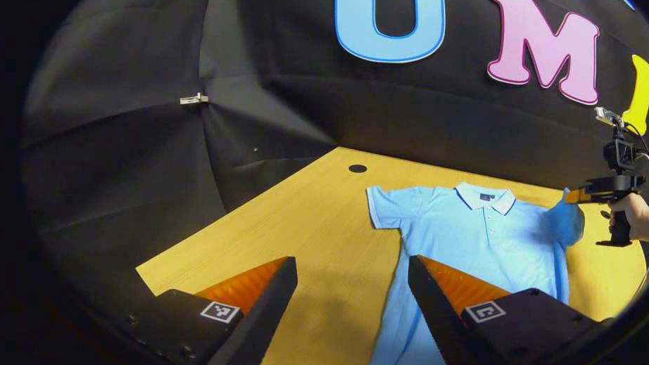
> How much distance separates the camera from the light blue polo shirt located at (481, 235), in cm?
34.6 cm.
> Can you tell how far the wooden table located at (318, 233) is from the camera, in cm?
39.7 cm.
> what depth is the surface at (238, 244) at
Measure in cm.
37.0 cm.
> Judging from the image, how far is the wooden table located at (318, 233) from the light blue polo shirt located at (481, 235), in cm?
31.1 cm.
